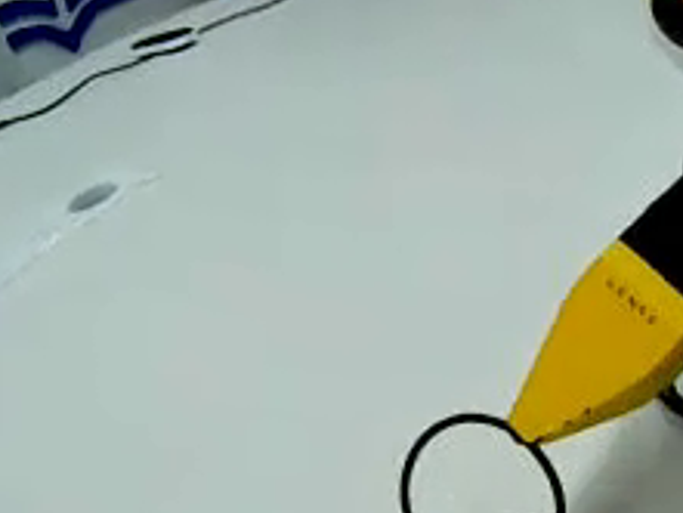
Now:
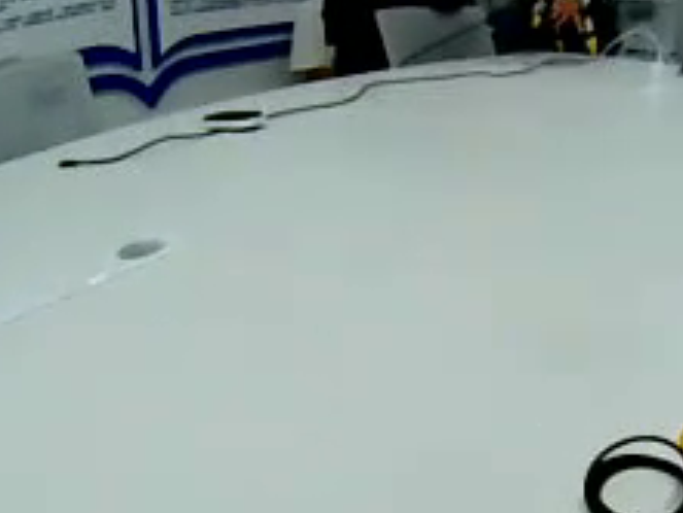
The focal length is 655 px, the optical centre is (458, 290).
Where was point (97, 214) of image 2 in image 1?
[39, 171]
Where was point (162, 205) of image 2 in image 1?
[105, 146]
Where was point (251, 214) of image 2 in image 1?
[203, 135]
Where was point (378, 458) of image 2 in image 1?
[413, 385]
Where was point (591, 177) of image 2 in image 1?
[556, 38]
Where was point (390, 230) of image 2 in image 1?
[358, 124]
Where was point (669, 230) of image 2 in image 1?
[653, 83]
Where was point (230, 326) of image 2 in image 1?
[208, 262]
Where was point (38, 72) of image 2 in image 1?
out of view
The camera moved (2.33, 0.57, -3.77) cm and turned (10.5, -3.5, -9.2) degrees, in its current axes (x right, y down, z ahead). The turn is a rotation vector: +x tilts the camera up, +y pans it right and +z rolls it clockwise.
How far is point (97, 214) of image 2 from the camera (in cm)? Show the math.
Same point in image 1: (39, 171)
Lens distortion: too large to triangulate
Depth ≈ 57.7 cm
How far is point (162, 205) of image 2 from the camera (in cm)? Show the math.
Same point in image 1: (105, 146)
Lens distortion: too large to triangulate
Depth ≈ 59.7 cm
